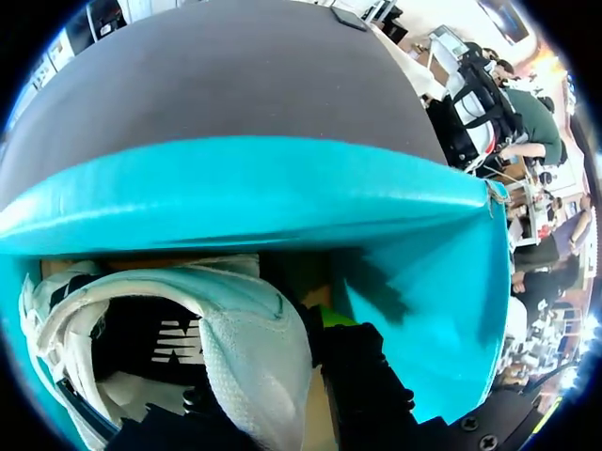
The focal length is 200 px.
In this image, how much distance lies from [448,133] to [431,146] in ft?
2.353

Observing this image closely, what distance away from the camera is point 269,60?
190mm

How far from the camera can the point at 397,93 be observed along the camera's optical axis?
0.242m

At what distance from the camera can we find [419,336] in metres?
0.068

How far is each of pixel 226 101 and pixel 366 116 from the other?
0.542 feet

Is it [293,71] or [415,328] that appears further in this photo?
[293,71]

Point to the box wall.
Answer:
(281,203)

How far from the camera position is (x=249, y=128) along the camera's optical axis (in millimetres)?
169

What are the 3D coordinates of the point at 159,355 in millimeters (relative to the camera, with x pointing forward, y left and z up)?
(82, 87, -78)

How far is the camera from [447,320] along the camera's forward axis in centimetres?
5.4

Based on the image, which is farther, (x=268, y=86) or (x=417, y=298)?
(x=268, y=86)

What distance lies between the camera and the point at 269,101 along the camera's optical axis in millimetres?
179

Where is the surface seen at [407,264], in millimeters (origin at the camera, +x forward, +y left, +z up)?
(77, -47, -15)

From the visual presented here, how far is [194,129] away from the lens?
0.155 meters

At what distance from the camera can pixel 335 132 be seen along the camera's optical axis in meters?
0.192

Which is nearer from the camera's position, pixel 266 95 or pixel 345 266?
pixel 345 266

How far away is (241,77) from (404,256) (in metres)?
0.244

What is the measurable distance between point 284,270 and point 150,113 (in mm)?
222
